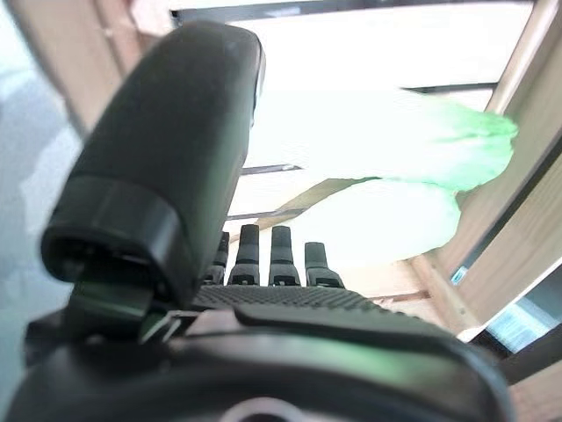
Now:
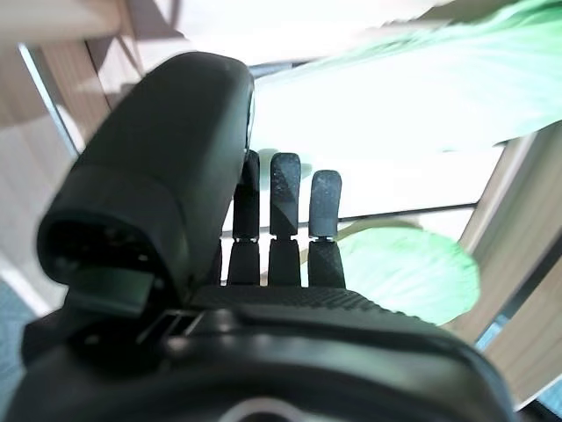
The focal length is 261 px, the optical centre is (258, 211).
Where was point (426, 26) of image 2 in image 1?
out of view
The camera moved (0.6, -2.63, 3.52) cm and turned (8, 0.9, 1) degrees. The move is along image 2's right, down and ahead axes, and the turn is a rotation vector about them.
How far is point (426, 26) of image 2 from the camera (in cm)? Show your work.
Same point in image 1: out of view, so can't triangulate
Depth ≈ 17.4 cm
